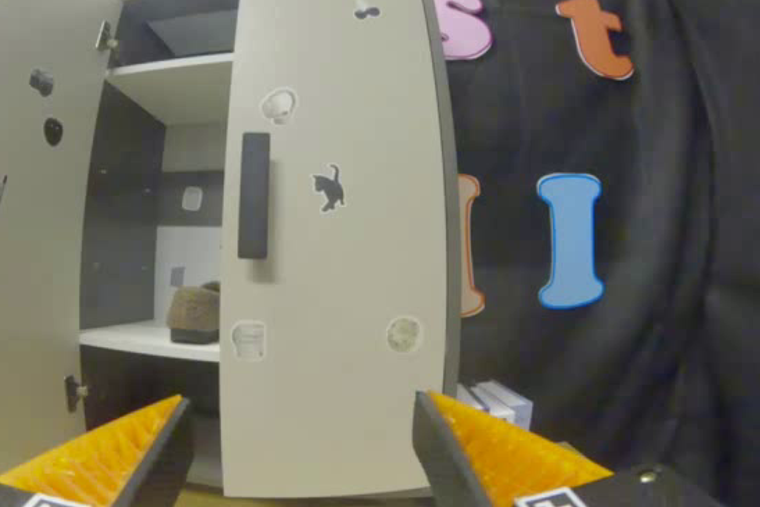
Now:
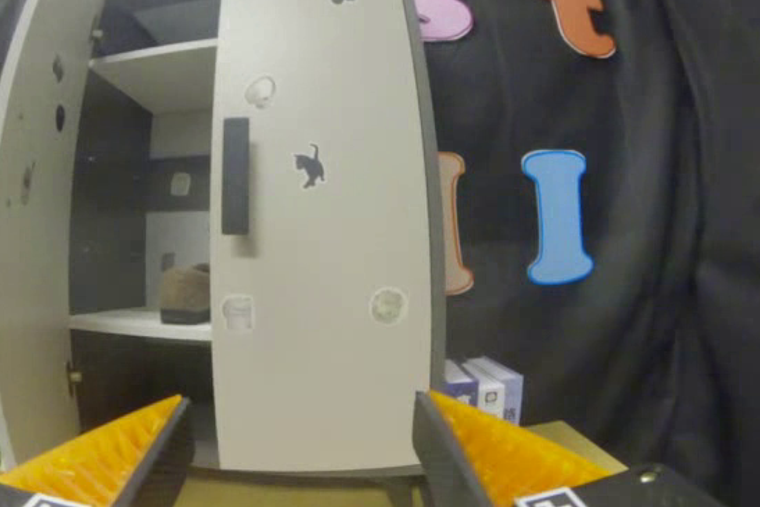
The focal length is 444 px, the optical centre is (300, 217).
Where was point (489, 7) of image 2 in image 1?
[509, 26]
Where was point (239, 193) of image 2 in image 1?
[258, 212]
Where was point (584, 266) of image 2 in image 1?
[594, 290]
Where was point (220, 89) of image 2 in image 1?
[235, 104]
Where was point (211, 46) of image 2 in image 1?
[227, 60]
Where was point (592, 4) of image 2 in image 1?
[611, 24]
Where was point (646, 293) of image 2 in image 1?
[655, 317]
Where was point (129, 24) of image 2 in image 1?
[146, 34]
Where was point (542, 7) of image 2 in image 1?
[562, 27]
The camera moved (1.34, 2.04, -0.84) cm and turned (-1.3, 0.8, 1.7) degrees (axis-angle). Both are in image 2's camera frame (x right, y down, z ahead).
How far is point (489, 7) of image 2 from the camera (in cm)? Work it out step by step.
Match in image 1: (509, 26)
Lens distortion: too large to triangulate
Depth ≈ 83.8 cm
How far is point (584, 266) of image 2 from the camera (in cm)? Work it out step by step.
Match in image 1: (594, 290)
Lens distortion: too large to triangulate
Depth ≈ 78.9 cm
